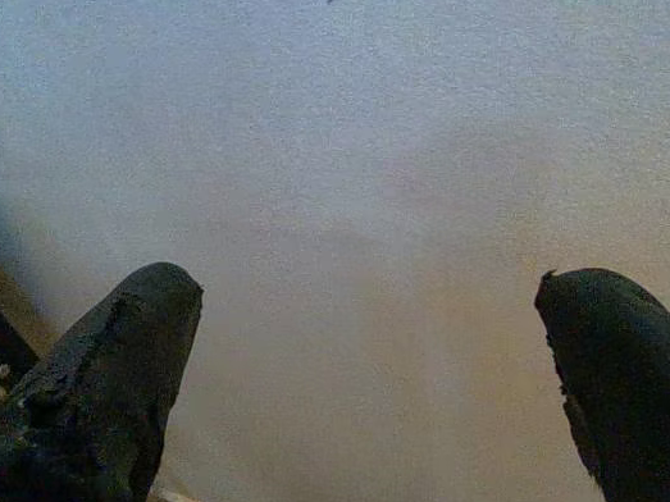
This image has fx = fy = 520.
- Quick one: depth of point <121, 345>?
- around 7.4cm
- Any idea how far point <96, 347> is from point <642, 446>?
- around 7.6cm
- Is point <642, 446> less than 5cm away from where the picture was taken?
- no
